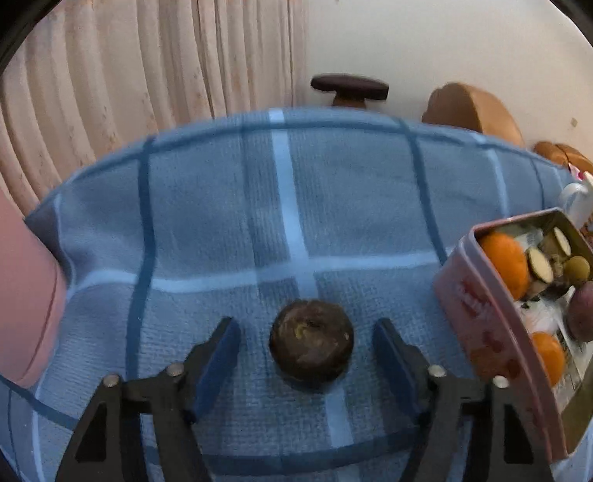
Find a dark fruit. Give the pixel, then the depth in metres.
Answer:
(312, 343), 0.097 metres

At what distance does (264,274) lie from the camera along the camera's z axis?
14.5 centimetres

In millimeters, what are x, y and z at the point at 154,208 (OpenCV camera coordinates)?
(-103, -25, 152)

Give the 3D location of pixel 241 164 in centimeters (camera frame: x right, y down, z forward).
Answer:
(-3.8, -5.3, 15.7)

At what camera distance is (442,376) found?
0.210ft

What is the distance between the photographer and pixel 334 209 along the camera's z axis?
158 mm

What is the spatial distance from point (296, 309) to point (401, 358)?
53 mm

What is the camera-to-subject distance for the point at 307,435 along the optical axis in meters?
0.086

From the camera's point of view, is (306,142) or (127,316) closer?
(127,316)

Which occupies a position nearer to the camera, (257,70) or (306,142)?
(306,142)

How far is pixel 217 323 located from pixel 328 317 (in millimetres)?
64

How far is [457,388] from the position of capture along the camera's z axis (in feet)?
0.186

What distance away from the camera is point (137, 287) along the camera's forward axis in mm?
127

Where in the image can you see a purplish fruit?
(587, 309)

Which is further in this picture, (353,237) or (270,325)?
(353,237)

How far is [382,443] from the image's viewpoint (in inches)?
3.10

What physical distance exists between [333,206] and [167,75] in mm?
1157

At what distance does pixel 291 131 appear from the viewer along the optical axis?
6.34 inches

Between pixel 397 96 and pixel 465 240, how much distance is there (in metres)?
2.413
